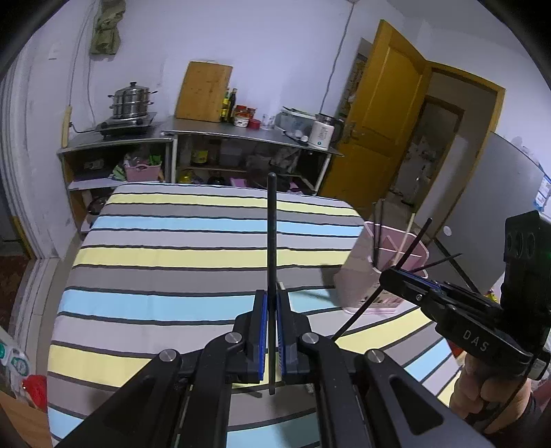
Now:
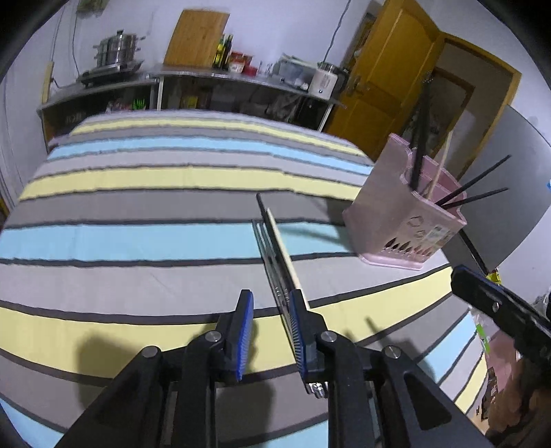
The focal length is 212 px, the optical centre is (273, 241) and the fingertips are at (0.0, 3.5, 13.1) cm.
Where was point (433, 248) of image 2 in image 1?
[400, 298]
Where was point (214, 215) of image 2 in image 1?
[245, 289]
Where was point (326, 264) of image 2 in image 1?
[319, 317]
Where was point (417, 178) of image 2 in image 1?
[377, 259]
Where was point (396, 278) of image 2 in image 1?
[373, 321]
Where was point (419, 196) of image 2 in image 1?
[378, 271]
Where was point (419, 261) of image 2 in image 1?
[393, 307]
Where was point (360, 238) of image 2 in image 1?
[345, 296]
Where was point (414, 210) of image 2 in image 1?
[377, 279]
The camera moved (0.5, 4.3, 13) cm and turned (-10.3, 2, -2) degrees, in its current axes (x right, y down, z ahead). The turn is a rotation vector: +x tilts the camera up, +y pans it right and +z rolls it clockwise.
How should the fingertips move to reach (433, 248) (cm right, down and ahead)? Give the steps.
Match in image 1: (400, 298)
Lens distortion: too large to triangulate
Depth by eye ≈ 24.5 cm
Right of the camera ≈ 23.4 cm
Down from the camera ≈ 1.1 cm
Offset = (right, down, depth) − fingertips = (23.4, 1.1, 24.5) − (0.0, 3.5, 13.1) = (23.4, -2.4, 11.4) cm
Would closing now pinch that exact spot? no
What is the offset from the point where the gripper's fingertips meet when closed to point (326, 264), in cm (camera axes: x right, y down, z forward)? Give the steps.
Match in image 1: (319, 317)
Lens distortion: too large to triangulate
Depth by eye ≈ 22.6 cm
Right of the camera ≈ 5.9 cm
Down from the camera ≈ 2.6 cm
Offset = (right, down, depth) − fingertips = (5.9, 2.6, 22.6) − (0.0, 3.5, 13.1) = (5.9, -0.9, 9.5) cm
Would closing now pinch that exact spot? no
